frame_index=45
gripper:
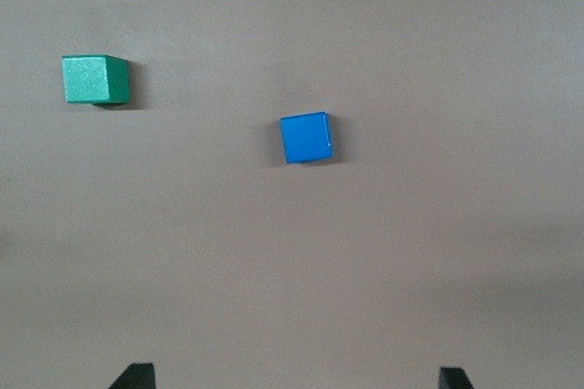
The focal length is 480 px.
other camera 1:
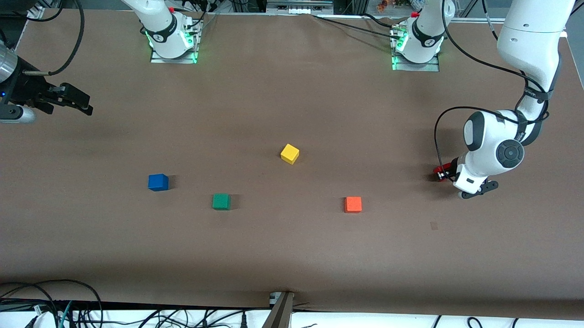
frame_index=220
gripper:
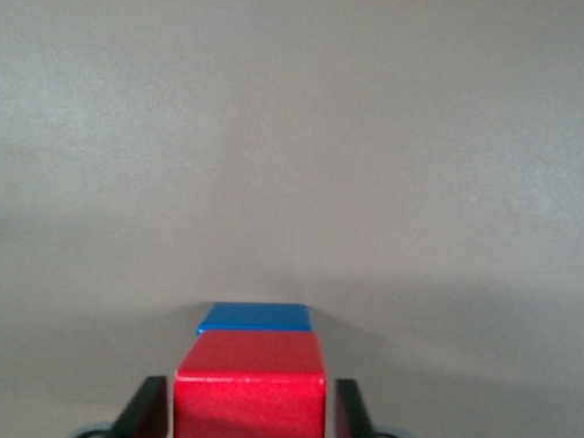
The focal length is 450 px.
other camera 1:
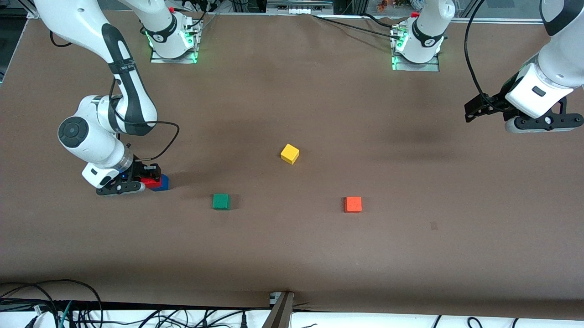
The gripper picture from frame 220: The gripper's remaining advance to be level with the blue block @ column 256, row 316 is 5 cm.
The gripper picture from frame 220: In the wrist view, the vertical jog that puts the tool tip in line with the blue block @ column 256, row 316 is 2 cm up.
